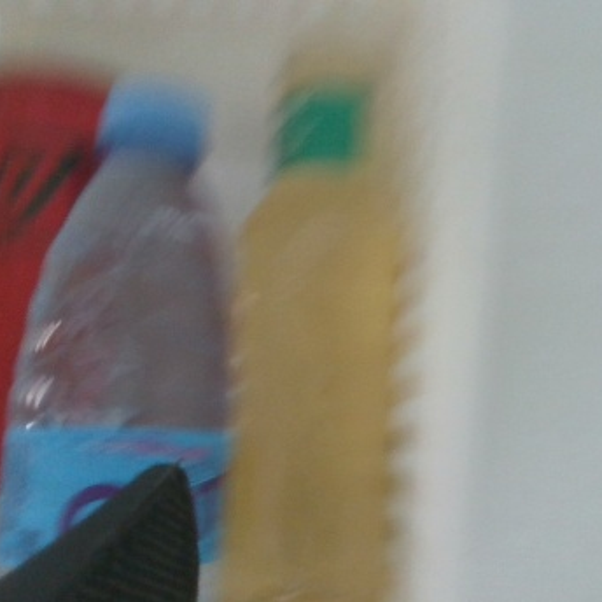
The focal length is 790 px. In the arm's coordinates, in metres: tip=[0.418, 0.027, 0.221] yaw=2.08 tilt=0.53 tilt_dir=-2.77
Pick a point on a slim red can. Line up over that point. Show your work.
Slim red can: pixel (16, 263)
Spot straight below the gripper: (395, 466)
Gap right in the image: about -0.133 m
Gap up in the image: about 0.079 m
Image right, in the arm's axes = (cos(yaw), sin(yaw)) = (cos(2.08), sin(2.08)) = (-0.487, 0.873)
Image up, in the arm's axes = (-sin(yaw), cos(yaw)) = (-0.873, -0.487)
Move = gap right * image right + gap up * image up = -0.133 * (-0.487, 0.873) + 0.079 * (-0.873, -0.487) = (-0.004, -0.155) m
Goal = tip + move = (0.418, 0.027) + (-0.004, -0.155) = (0.414, -0.128) m
Distance to move = sqrt((-0.004)^2 + (-0.155)^2) = 0.155 m
Lined up already (within 0.02 m)? 0.155 >= 0.02, so no
